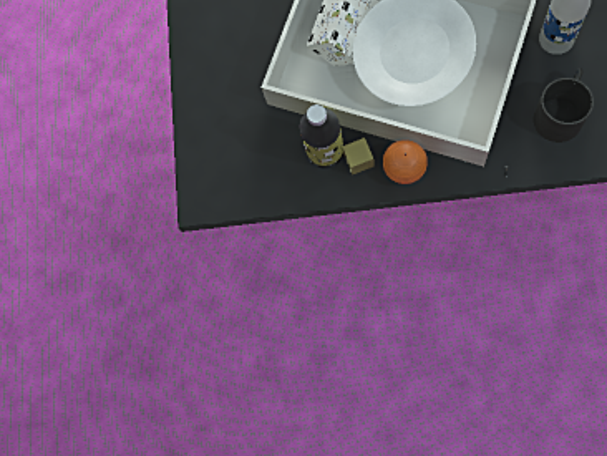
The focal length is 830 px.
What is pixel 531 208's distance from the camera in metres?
2.061

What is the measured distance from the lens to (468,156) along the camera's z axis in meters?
1.413

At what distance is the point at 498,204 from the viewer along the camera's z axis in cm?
207.2

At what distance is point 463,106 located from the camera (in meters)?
1.460

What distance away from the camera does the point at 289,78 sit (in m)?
1.509

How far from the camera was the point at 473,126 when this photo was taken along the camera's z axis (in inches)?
57.07

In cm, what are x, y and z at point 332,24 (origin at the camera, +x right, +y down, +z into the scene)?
(5.1, -35.3, 142.8)

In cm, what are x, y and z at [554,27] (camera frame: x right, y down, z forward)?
(41.9, -33.5, 138.8)

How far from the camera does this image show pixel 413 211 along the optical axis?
2091 millimetres

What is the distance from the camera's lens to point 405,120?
1.466 meters

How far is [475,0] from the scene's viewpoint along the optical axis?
58.87 inches

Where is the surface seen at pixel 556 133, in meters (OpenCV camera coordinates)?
(0.422, -0.158, 1.393)
